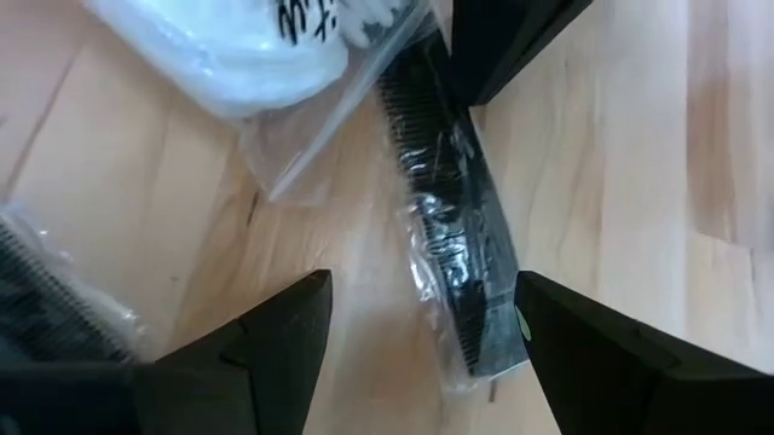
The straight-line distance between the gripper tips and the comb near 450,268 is 1.8 centimetres.
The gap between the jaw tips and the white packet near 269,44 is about 7.5 centimetres.
